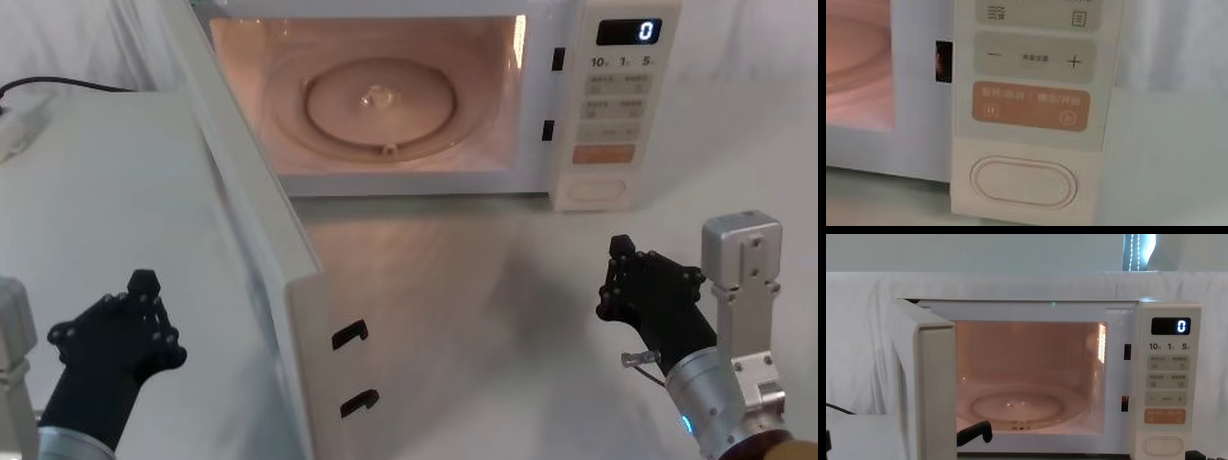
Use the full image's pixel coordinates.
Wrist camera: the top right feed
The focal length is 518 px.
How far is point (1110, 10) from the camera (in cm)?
23.1
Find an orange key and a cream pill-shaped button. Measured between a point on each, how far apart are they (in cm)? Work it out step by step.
Orange key: at (1031, 106), depth: about 25.7 cm
Cream pill-shaped button: at (1022, 182), depth: about 27.6 cm
Offset across the image: about 4.1 cm
Depth offset = 27.6 - 25.7 = 1.9 cm
Distance = sqrt(offset across the image^2 + depth offset^2) = sqrt(4.1^2 + 1.9^2) = 4.5 cm
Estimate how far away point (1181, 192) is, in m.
0.345
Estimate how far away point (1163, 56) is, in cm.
54.3
